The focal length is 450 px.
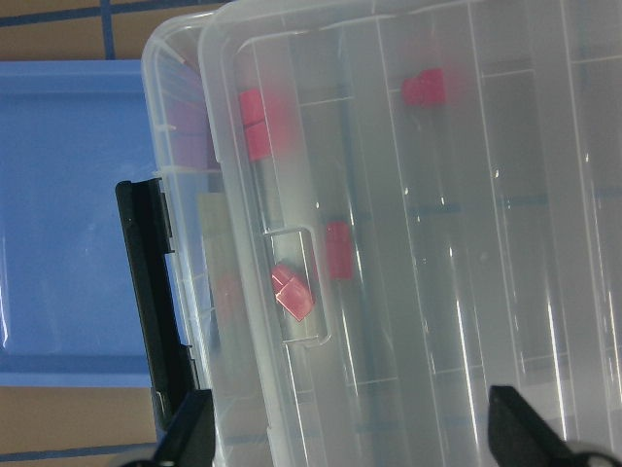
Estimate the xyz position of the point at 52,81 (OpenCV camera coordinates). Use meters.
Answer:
(-0.270, -0.156, 0.461)

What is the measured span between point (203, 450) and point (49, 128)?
18.03 inches

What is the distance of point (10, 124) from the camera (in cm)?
47.5

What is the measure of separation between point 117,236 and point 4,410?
0.24 m

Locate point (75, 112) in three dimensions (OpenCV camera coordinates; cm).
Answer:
(-25.3, -12.7, 47.3)

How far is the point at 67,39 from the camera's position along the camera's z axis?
465mm

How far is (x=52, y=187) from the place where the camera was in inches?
18.93

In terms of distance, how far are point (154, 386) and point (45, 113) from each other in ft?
1.10

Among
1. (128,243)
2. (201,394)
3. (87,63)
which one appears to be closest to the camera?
(201,394)

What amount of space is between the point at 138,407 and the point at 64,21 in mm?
419

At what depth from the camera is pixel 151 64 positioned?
0.971 feet

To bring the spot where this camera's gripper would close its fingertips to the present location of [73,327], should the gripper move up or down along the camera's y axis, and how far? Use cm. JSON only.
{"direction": "down", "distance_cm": 4.6}

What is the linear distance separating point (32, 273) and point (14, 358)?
97 mm

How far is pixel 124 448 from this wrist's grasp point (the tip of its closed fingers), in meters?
0.45

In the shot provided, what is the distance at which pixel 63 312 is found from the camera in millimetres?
493

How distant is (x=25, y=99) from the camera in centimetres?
47.2

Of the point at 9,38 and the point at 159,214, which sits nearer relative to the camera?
the point at 159,214

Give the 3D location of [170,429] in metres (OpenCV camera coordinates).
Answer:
(-0.038, 0.052, 0.119)

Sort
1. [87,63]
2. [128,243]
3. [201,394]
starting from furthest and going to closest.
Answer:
[87,63] > [128,243] > [201,394]

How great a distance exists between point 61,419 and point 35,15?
438mm

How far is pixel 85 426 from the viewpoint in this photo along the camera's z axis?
1.654 feet

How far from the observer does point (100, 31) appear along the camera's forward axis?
46.4cm

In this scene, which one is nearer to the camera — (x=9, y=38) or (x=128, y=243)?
(x=128, y=243)

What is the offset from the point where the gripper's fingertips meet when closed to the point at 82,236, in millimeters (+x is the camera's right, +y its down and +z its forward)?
(-264, -54, 325)

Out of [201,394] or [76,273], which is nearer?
[201,394]

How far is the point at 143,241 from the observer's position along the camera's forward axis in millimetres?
295
